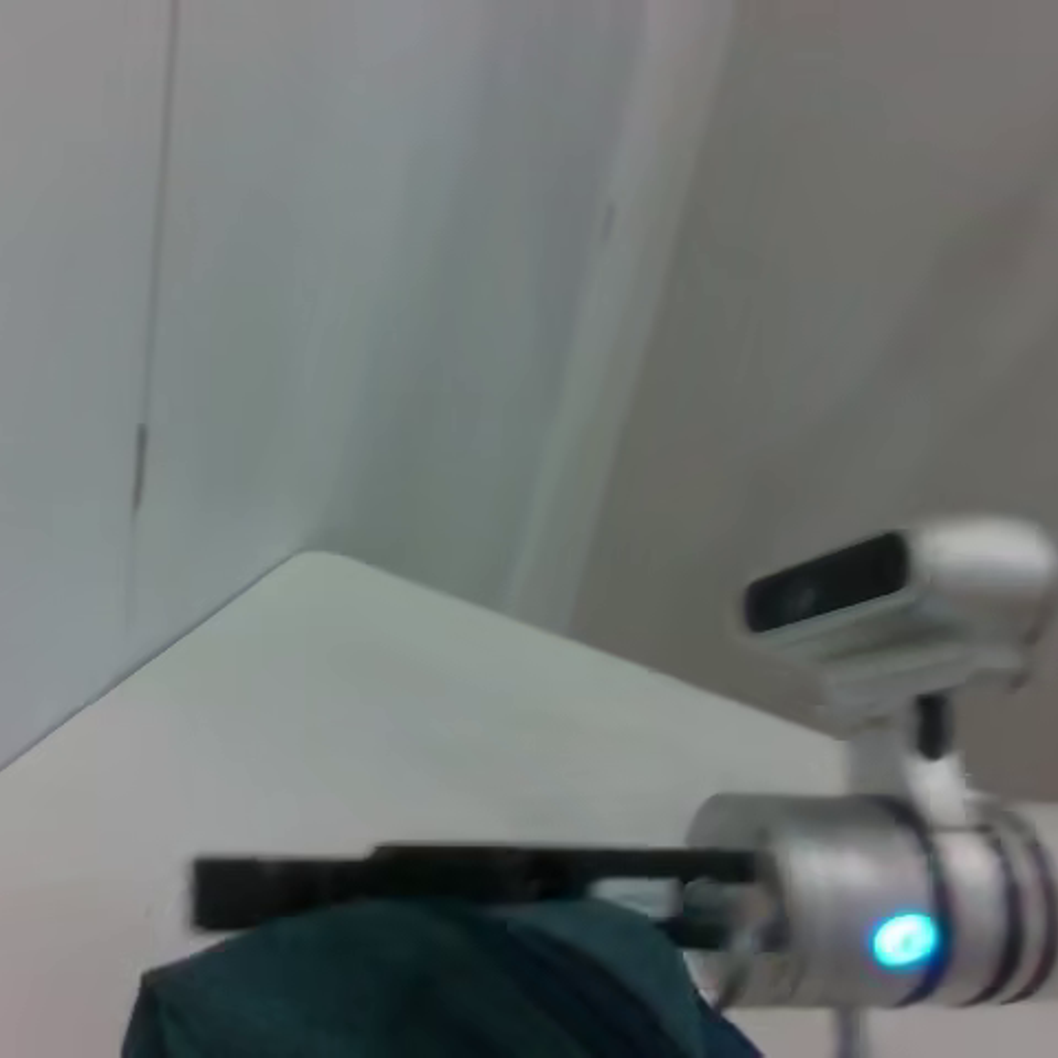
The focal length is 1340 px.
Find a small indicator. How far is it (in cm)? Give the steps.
Pixel: (907, 937)
Edge pixels: (871, 941), (937, 941)
Apparent size = 937 - 871 = 66 px
Physical size ≈ 1.9 cm
Distance from the camera = focal length · physical size / apparent size = 1340 · 1.9 / 66 = 38.6 cm
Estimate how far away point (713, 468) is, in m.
1.403
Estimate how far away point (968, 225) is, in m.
1.229
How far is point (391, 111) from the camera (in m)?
0.708
